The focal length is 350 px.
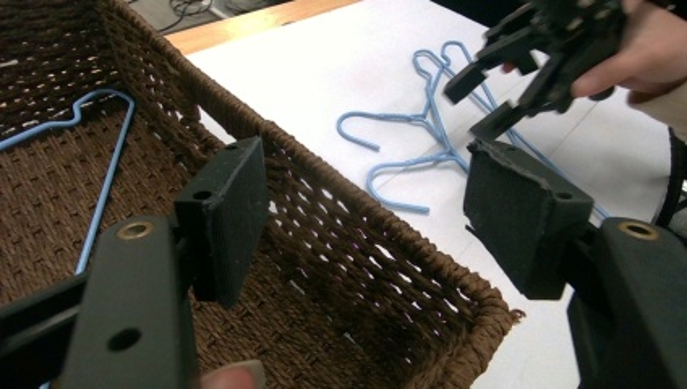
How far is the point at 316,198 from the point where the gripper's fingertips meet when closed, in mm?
81

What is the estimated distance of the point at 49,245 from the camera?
246mm

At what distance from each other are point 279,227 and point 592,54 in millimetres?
259

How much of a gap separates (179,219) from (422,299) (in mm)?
115

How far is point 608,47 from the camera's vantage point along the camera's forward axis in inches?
10.18

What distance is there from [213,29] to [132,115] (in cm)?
24.2

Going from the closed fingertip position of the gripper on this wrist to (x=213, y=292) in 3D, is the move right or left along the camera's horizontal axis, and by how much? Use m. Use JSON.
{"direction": "left", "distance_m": 0.036}

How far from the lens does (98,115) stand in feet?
1.097

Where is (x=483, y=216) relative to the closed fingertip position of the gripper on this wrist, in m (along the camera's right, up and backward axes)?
(0.037, -0.011, 0.003)

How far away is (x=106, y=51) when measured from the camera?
1.045 feet

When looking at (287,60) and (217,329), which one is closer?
(217,329)

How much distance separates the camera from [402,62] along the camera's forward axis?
0.477 meters

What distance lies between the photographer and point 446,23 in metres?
0.578

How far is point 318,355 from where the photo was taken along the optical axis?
0.719 ft

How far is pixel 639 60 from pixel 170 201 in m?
0.372

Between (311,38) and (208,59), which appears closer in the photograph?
(208,59)

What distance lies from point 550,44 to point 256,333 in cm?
31.1

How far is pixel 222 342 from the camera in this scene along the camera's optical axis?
21.8cm

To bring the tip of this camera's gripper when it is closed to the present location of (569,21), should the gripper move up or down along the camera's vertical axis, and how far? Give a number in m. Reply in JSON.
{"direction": "up", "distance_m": 0.126}

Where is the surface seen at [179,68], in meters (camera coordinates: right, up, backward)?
(-0.108, 0.082, -0.229)

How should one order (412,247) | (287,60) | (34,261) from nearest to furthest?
1. (412,247)
2. (34,261)
3. (287,60)

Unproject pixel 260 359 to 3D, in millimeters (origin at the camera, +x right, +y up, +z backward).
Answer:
(-51, -101, -214)

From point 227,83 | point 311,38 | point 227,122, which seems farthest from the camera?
point 311,38

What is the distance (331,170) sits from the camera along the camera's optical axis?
17.1 cm

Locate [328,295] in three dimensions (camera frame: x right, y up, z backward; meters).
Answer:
(-0.010, -0.065, -0.227)

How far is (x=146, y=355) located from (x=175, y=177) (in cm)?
27.8
